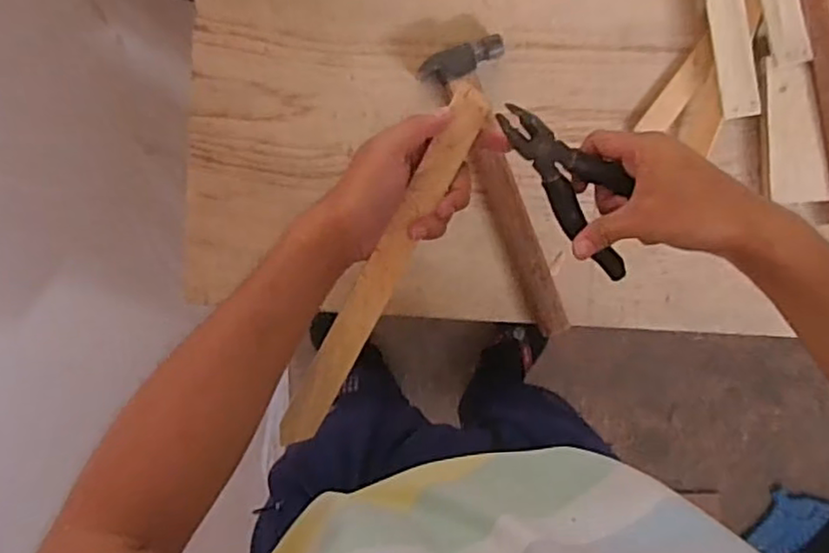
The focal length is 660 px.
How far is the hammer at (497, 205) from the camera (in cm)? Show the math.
Opposite edges: (477, 37), (546, 338)
Physical size parallel to the image plane ≈ 31.1 cm
Size in pixels = √((546 - 477)² + (338 - 37)²) = 309 px
Depth = focal length × physical size / size in pixels = 660 × 31.1 / 309 = 66.4 cm
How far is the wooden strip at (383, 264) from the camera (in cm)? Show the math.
Opposite edges: (479, 91), (290, 445)
Physical size parallel to the image plane ≈ 28.8 cm
Size in pixels = √((479 - 290)² + (445 - 91)²) = 401 px
Depth = focal length × physical size / size in pixels = 660 × 28.8 / 401 = 47.4 cm
